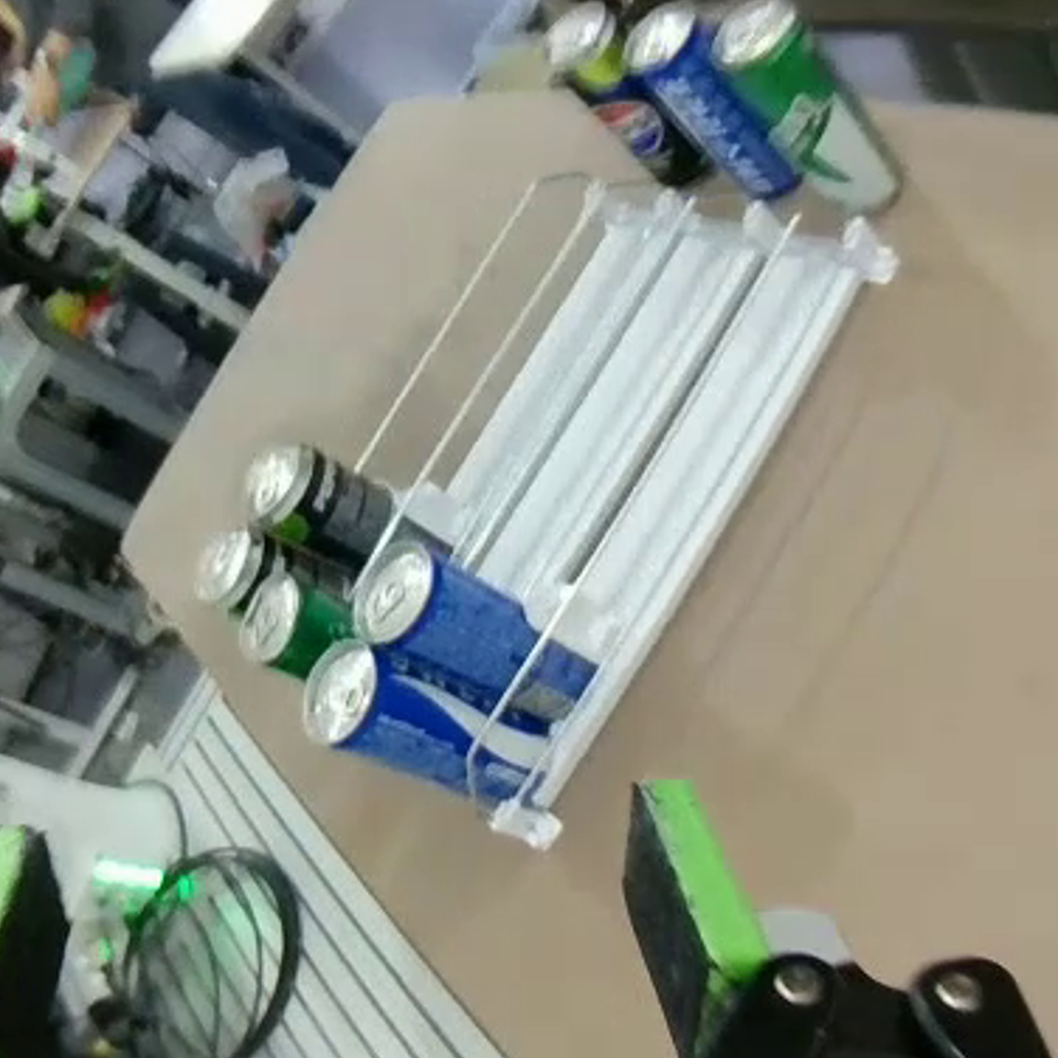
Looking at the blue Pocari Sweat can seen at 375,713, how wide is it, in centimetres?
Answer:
roughly 4.3 centimetres
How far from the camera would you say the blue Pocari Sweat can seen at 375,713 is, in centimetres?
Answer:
Around 46.3 centimetres.
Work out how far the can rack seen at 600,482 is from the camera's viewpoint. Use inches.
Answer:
The can rack seen at 600,482 sits about 23.5 inches away.
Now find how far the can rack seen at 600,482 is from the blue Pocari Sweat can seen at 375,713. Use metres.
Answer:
They're about 0.220 metres apart.
